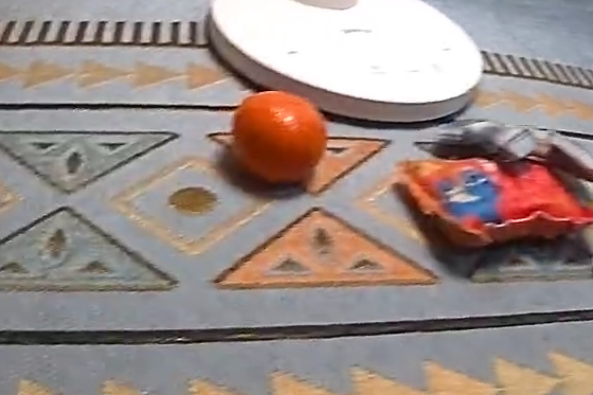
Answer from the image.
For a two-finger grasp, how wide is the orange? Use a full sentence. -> A gripper closing on the orange needs an opening of about 3.7 centimetres.
